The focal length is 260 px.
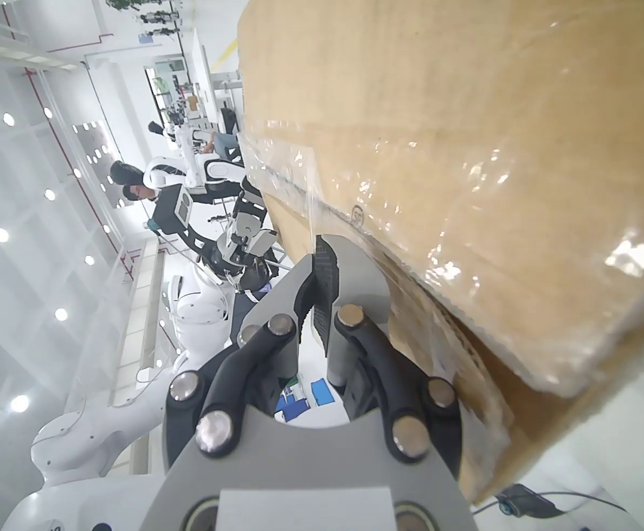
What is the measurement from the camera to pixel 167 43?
4882 mm

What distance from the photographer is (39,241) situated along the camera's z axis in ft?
13.975

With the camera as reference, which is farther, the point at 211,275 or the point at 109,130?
the point at 109,130

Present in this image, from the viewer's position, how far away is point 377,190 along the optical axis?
0.323 feet

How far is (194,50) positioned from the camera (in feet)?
5.370

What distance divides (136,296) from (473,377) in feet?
25.230

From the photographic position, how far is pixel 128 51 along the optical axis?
4.831 m

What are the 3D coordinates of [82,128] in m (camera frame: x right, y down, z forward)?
(-5.387, -3.073, 5.272)

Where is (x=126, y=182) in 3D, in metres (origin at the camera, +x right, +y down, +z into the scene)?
(-1.526, -0.645, 1.912)

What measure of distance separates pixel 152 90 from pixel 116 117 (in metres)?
1.011

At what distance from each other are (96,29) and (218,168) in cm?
563.2

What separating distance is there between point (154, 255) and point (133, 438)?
7510 millimetres

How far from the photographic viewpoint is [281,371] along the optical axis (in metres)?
0.085

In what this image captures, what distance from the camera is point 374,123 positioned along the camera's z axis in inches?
3.55

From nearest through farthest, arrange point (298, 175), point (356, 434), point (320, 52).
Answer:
point (356, 434)
point (320, 52)
point (298, 175)

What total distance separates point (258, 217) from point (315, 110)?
0.911 ft

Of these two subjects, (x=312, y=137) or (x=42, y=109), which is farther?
(x=42, y=109)

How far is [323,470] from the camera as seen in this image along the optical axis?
53 mm

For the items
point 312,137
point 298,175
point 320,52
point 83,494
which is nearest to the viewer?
point 320,52

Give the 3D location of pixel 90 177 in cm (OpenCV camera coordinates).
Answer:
(-540.0, -204.4, 562.9)

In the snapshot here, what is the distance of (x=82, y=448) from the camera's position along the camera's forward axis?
0.425 meters

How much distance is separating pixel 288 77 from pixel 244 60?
11.1 cm

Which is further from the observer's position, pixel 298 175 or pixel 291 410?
pixel 291 410
